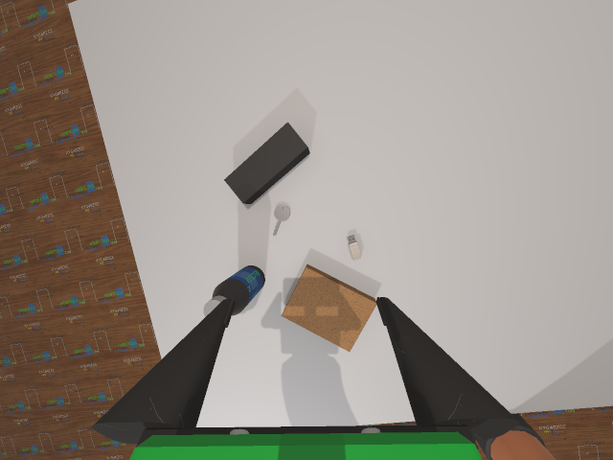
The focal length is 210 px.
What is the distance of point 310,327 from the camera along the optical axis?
0.365 m

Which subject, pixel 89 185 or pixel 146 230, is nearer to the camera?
pixel 146 230

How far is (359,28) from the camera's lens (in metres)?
0.334

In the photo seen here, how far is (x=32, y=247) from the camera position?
3.924ft

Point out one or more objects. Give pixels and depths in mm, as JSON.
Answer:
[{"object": "key", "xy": [281, 216], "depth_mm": 372}, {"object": "USB stick", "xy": [353, 247], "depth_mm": 357}, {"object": "bottle", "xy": [238, 289], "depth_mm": 295}, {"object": "block", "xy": [267, 165], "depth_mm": 333}, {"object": "box", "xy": [329, 308], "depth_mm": 359}]

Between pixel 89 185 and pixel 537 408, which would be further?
pixel 89 185

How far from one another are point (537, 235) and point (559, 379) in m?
0.242

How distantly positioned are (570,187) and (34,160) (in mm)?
2049

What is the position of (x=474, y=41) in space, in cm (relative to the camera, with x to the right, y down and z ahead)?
(25.0, -28.0, 31.9)

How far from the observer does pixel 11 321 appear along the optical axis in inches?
49.58

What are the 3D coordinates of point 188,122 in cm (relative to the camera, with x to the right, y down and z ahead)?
(-20.8, -19.0, 37.7)

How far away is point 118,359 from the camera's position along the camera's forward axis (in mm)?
1204

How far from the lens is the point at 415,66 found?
33.1cm

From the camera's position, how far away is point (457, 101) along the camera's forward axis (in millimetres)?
329

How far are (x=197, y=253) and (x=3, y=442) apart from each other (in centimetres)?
235.2

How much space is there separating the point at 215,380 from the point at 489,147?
2.070 ft

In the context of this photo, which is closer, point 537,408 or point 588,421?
point 537,408

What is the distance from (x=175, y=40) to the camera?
36.7 centimetres
